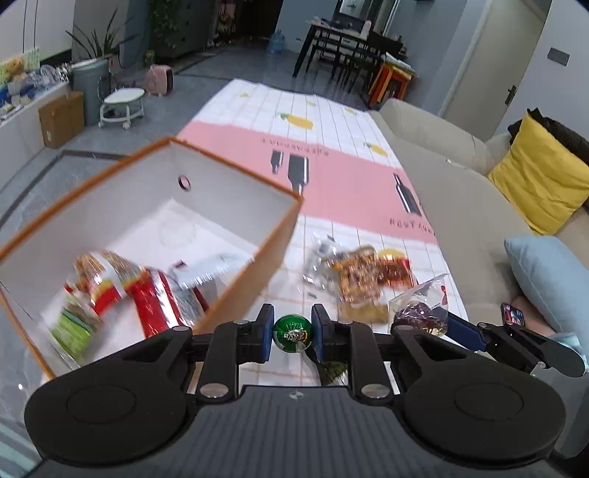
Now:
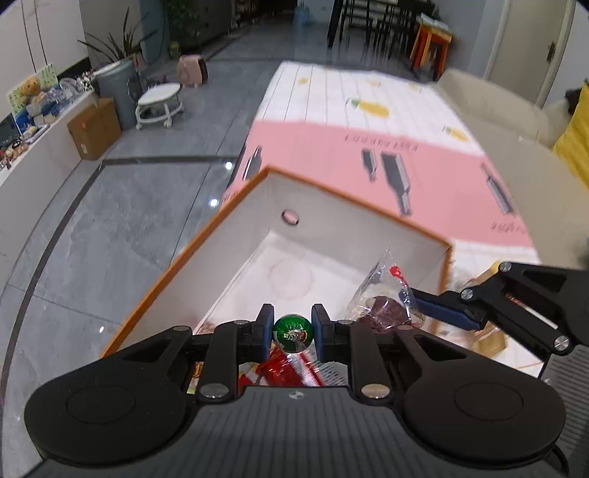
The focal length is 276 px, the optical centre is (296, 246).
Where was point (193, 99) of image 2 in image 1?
[155, 107]
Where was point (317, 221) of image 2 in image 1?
[203, 184]
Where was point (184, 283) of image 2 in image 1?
[87, 207]
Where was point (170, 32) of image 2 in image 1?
[150, 39]
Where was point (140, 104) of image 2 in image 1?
[105, 102]
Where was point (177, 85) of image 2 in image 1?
[142, 91]
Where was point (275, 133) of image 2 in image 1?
[203, 131]
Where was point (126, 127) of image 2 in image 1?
[90, 123]
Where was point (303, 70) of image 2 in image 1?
[249, 86]
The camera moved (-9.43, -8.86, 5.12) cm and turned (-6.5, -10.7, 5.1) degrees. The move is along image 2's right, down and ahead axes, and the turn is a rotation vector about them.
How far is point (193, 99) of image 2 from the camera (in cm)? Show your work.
Same point in image 1: (155, 107)
Lens distortion: too large to triangulate
Depth ≈ 149.5 cm
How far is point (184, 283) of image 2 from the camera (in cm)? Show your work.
Same point in image 1: (87, 207)
Lens distortion: too large to triangulate
Depth ≈ 23.0 cm
